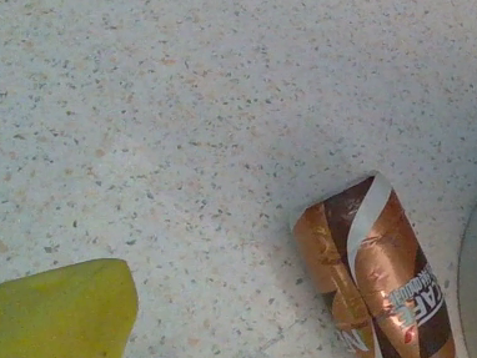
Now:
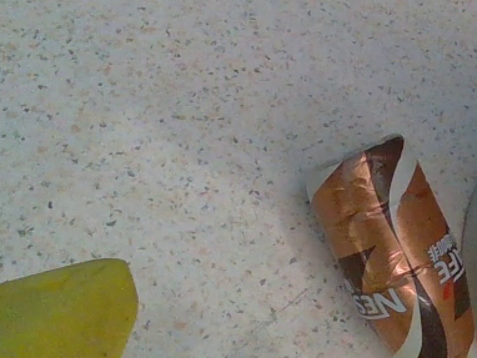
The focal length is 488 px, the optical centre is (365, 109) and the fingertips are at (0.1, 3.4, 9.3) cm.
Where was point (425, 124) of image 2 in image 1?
[424, 154]
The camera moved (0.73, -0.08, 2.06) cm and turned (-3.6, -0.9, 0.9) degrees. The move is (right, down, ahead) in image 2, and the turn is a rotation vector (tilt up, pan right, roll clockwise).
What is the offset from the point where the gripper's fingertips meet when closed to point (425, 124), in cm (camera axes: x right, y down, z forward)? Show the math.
In image 1: (424, 154)
Lens distortion: small
Without the rotation = (424, 154) rotated by (3.6, 0.9, -0.9) degrees = (432, 122)
Shift in x = 432 - 425 = 7 px, too small to triangulate
Depth ≈ 32.3 cm
Right of the camera = (x - centre x) · depth / focal length = (425 - 365) · 32.3 / 488 = 4.0 cm
Down from the camera = (y - centre y) · depth / focal length = (124 - 109) · 32.3 / 488 = 1.0 cm
Offset = (right, down, depth) - fingertips = (4.0, 1.0, 32.3) - (0.1, 3.4, 9.3) = (3.9, -2.4, 23.0) cm
If I closed now, would that point be between the fingertips? no
